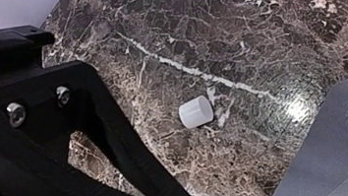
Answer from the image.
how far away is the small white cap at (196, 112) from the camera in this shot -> Around 28.9 centimeters.
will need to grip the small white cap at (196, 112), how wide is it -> It measures about 3.2 centimeters.
